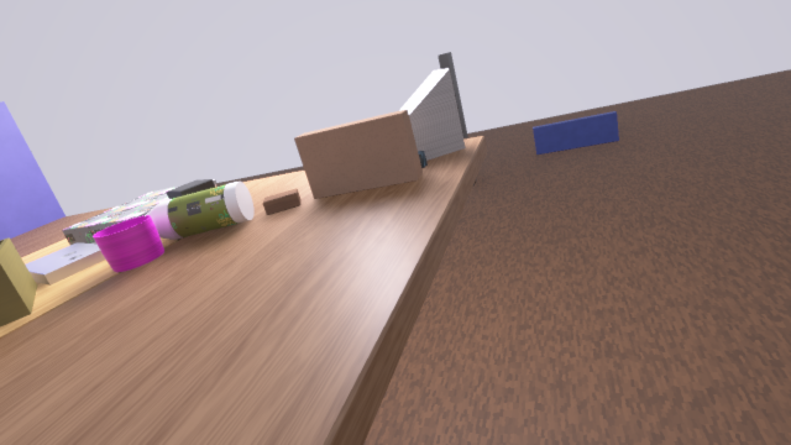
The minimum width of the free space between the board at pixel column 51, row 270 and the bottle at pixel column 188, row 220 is 4 centimetres.
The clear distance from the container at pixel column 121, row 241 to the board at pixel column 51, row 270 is 5 centimetres.
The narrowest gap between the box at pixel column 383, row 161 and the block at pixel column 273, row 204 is 2 centimetres.
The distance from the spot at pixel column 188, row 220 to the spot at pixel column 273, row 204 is 10 centimetres.
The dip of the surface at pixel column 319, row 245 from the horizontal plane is 0 deg.
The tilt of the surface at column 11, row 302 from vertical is 0 deg.
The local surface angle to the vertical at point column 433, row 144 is 0 deg.
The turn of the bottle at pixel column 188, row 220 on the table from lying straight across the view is 2 deg.
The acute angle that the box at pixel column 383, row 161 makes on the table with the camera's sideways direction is 15 deg.
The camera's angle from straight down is 71 deg.
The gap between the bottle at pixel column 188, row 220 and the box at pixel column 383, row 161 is 8 centimetres.
